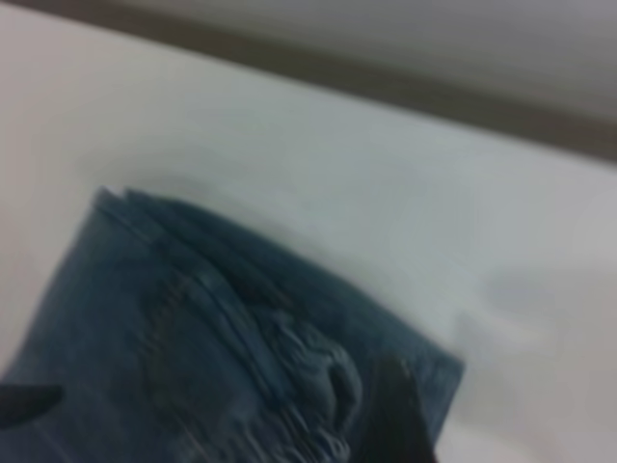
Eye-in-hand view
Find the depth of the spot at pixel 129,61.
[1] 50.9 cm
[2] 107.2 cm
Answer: [1]
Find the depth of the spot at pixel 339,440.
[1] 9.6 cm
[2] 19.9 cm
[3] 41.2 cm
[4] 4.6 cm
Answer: [3]
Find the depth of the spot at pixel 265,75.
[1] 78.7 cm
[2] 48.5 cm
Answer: [2]
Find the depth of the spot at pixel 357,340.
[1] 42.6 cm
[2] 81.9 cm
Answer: [1]
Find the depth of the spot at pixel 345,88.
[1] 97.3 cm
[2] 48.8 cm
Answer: [2]
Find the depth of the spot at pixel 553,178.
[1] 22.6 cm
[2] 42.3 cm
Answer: [2]
